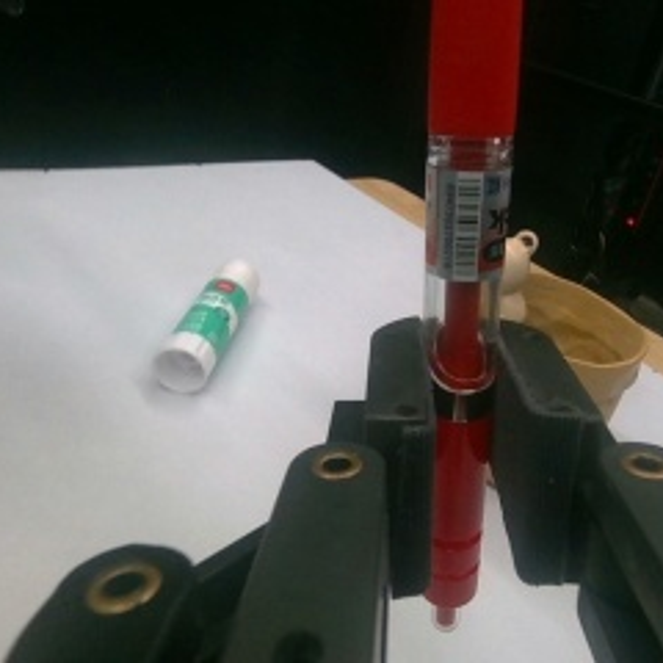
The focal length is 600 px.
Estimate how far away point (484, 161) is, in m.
0.069
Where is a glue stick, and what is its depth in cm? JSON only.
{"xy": [191, 352], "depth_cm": 26.6}
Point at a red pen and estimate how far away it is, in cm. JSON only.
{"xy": [468, 258], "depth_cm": 7.4}
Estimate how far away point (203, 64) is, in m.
1.162
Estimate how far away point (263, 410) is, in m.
0.278
